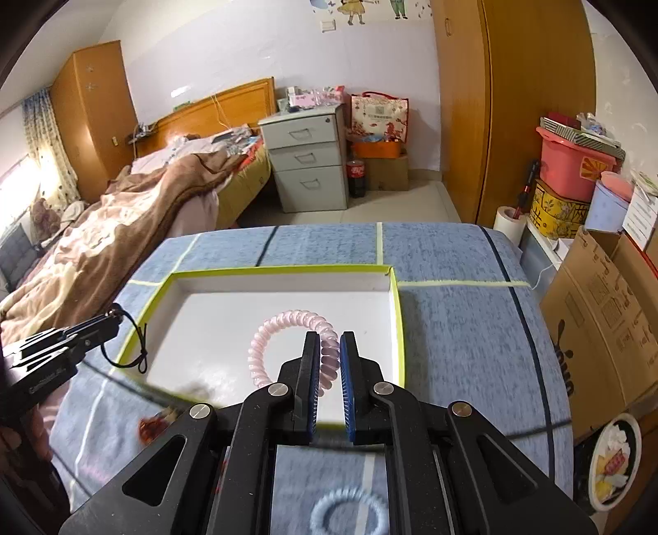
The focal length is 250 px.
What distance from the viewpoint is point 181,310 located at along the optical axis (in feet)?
0.919

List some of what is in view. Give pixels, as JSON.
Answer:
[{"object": "pink spiral hair tie", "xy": [284, 324]}]

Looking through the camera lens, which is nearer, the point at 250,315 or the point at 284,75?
the point at 250,315

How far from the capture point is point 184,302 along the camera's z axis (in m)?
0.290

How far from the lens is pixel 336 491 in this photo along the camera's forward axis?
5.10 inches

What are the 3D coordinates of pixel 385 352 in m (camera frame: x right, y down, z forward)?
(0.051, 0.065, 0.208)

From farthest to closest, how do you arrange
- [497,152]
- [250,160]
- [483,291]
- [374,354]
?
[250,160]
[497,152]
[483,291]
[374,354]

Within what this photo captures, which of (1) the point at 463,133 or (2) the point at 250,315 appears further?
(1) the point at 463,133

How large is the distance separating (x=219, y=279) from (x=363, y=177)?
1.321m

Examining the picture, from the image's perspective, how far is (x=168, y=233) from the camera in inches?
25.58

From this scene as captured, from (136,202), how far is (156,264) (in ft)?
3.011

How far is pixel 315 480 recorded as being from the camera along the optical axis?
138 millimetres

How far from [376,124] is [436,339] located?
4.722 ft

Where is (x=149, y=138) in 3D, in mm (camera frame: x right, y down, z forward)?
(-1556, -1206, 1556)

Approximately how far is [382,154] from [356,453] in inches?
59.02

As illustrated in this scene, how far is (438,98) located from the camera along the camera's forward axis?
1188 millimetres

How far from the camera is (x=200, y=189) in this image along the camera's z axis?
810 millimetres

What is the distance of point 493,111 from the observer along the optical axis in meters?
0.590
